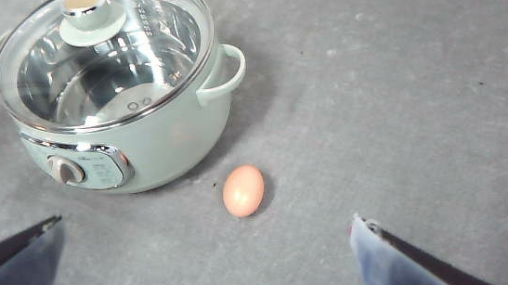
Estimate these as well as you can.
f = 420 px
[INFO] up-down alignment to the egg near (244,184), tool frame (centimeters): down 12
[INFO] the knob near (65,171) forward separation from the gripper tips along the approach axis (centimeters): 27
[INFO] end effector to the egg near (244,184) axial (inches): 11
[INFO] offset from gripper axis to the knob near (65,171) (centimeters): left 15; down 10
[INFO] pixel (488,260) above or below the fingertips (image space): below
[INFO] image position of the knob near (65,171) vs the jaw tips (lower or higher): higher
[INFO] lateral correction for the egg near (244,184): right
